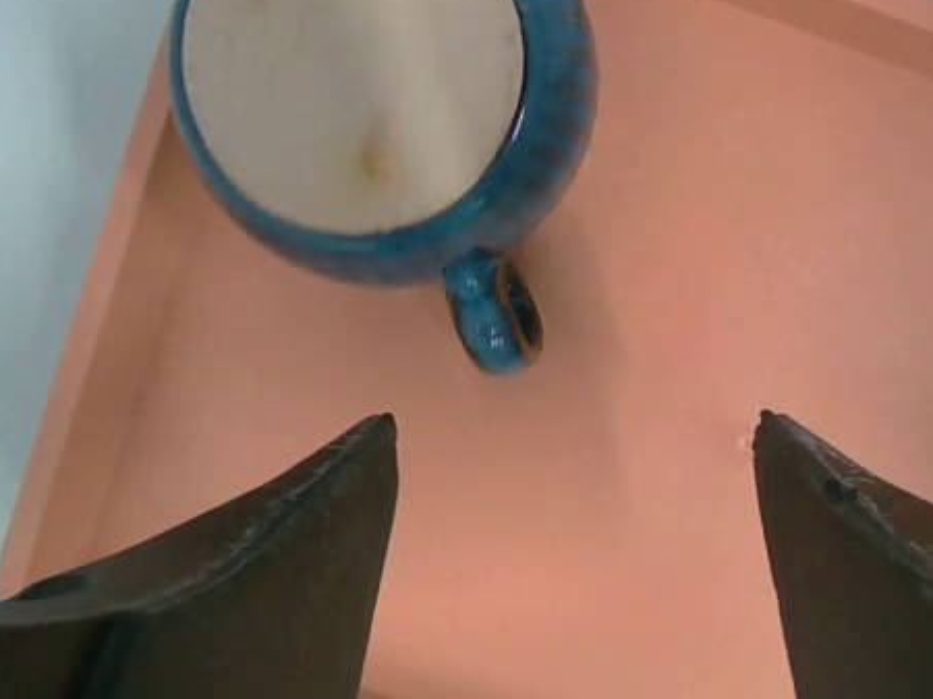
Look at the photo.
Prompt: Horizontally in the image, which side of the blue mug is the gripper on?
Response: right

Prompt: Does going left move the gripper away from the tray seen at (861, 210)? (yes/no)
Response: Yes.

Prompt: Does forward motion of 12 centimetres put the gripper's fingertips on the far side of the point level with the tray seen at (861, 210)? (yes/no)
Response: Yes.

